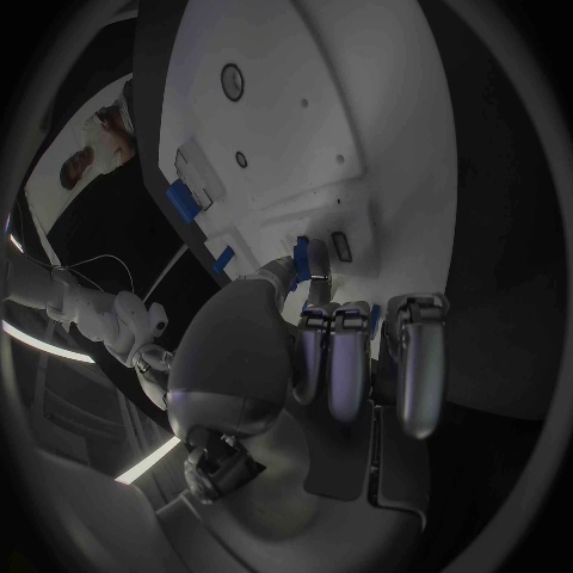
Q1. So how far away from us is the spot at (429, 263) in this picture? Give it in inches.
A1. 3.5in

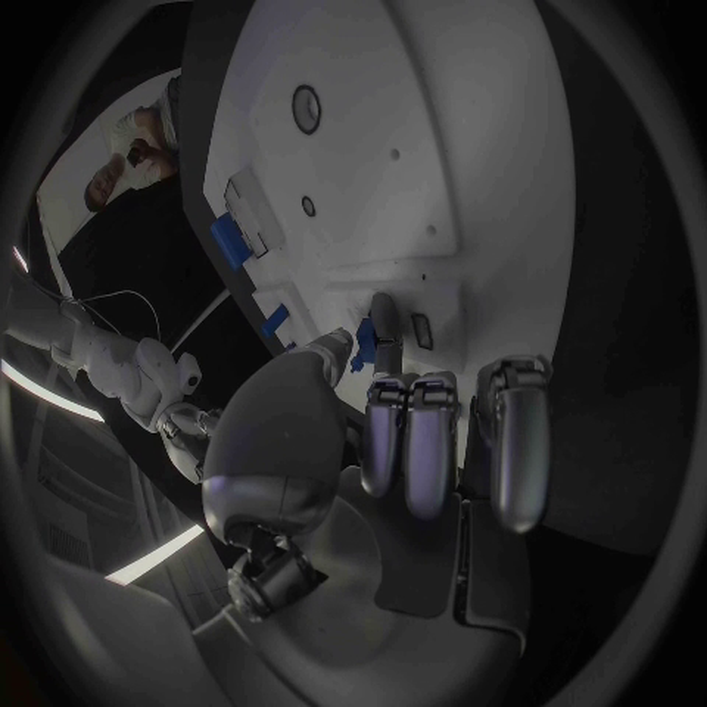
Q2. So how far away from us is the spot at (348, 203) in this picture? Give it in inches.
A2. 4.0in

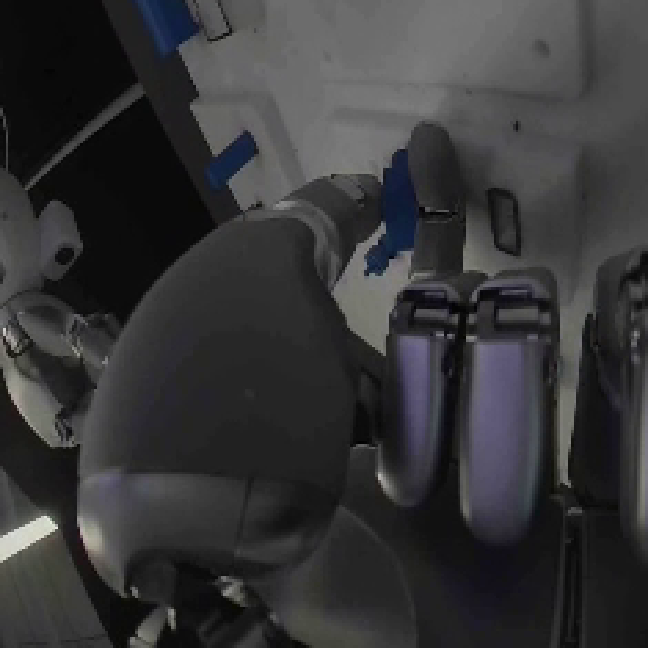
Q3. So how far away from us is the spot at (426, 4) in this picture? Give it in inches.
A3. 3.5in

